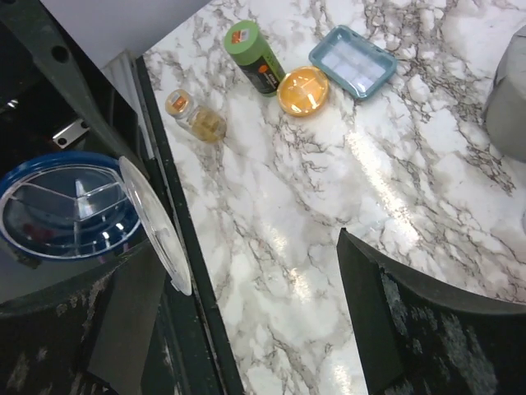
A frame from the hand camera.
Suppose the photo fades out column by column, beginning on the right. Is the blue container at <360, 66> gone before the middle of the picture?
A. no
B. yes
B
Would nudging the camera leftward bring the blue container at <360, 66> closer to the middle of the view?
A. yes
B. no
B
